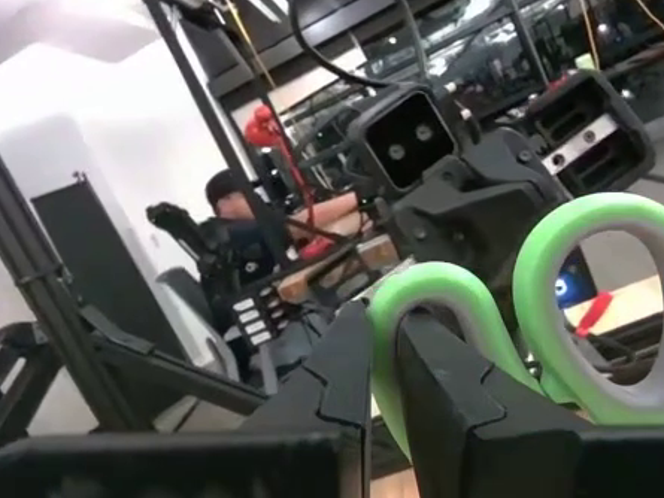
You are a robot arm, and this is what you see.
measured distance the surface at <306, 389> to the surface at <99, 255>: 3.7 meters
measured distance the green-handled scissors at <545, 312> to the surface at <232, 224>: 1.8 meters
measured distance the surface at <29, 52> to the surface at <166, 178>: 1.3 meters
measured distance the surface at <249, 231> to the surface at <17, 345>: 1.2 meters
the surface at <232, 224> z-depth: 1.8 meters
